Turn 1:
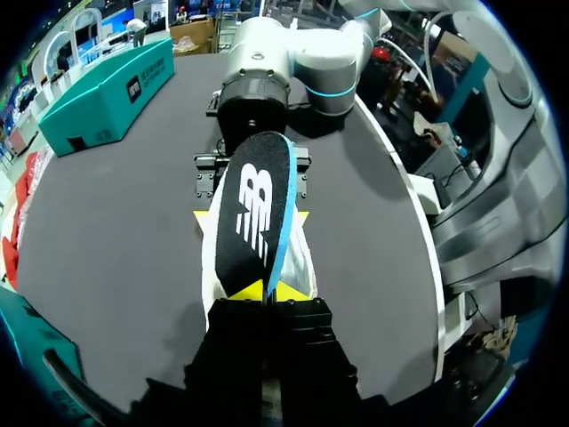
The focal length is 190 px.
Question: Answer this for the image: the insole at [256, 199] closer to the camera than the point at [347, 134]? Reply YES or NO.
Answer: YES

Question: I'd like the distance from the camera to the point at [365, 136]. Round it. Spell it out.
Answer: Forty centimetres

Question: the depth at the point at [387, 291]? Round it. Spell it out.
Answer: Twenty-two centimetres

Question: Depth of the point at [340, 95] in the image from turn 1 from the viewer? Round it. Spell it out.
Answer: Twenty-seven centimetres

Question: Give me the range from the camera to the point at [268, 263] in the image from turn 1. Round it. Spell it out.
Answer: Ten centimetres

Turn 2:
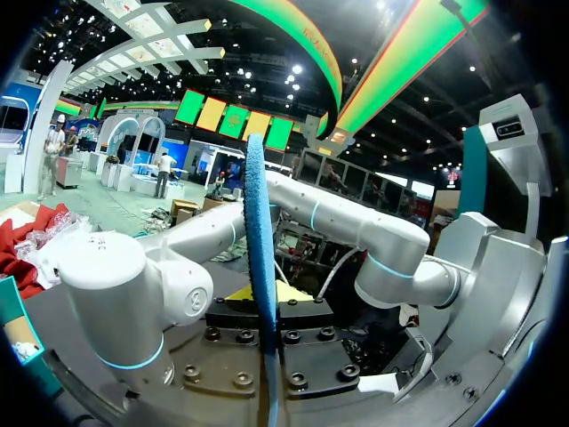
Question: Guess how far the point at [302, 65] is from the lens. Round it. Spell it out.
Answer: Four hundred thirty-one centimetres

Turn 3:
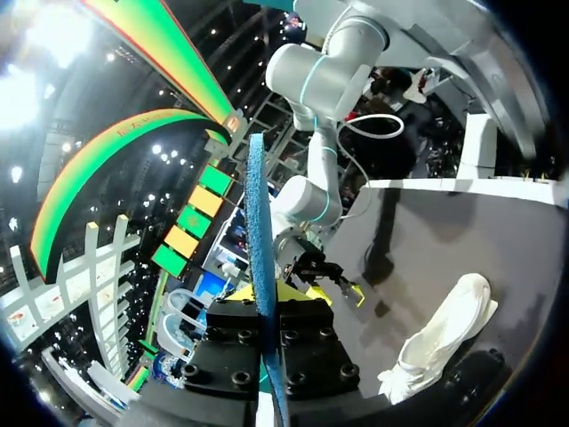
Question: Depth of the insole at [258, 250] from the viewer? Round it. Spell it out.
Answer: Eight centimetres

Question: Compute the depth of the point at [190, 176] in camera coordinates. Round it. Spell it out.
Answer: Seven hundred four centimetres

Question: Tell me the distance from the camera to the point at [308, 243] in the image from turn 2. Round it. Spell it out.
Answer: Two hundred thirty-six centimetres

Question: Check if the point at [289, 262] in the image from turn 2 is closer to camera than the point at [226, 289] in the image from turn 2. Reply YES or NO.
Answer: NO

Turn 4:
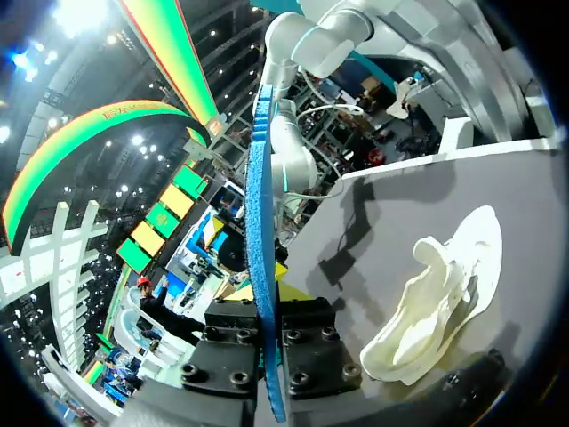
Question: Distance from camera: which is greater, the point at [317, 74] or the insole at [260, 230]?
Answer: The point at [317, 74]

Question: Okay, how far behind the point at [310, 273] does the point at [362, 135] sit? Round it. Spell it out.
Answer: One hundred ninety-four centimetres

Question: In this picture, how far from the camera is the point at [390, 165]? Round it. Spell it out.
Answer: Sixty centimetres

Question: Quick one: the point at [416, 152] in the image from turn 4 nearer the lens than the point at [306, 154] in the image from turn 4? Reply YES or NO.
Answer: NO

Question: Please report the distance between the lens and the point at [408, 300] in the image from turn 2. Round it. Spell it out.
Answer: Thirty centimetres

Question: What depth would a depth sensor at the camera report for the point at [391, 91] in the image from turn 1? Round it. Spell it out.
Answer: Two hundred twenty centimetres

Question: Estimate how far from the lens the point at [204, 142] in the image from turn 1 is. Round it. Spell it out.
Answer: Thirty centimetres

